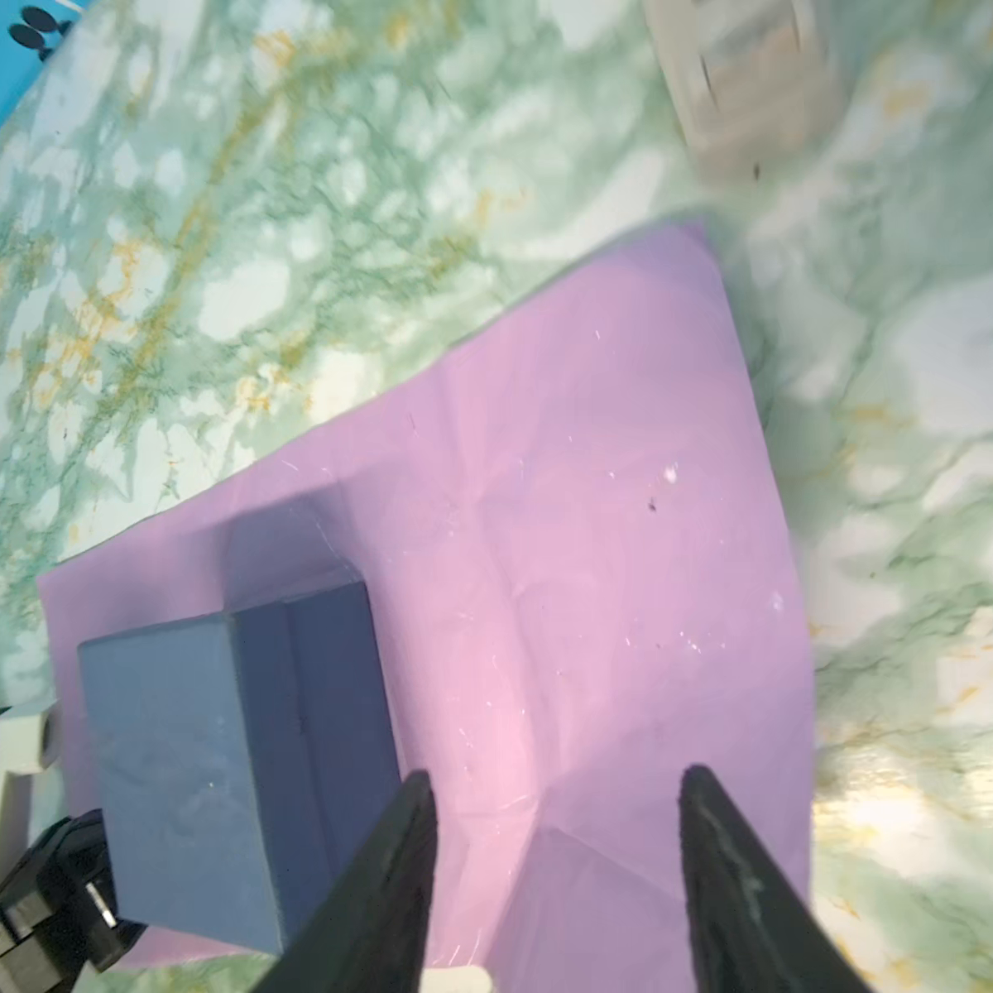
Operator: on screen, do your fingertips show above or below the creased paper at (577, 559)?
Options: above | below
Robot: below
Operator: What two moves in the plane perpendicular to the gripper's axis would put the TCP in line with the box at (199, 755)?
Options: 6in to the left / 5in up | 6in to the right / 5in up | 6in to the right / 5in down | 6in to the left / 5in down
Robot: 6in to the left / 5in down
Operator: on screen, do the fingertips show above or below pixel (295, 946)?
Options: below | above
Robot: above
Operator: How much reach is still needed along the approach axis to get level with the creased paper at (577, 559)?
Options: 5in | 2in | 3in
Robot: 5in
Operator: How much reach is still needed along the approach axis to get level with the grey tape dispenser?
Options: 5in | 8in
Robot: 5in
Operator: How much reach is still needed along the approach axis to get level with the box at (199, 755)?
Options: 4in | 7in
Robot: 4in
